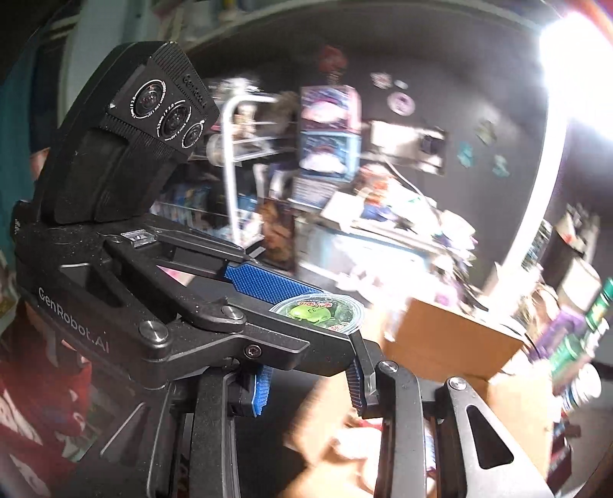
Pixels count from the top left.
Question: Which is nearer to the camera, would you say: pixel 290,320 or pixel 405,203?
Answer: pixel 290,320

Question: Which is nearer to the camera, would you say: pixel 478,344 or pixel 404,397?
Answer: pixel 404,397

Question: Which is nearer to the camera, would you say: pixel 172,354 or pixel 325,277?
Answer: pixel 172,354

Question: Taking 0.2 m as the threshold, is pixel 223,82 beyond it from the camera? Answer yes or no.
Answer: yes

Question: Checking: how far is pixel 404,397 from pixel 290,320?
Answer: approximately 0.048 m

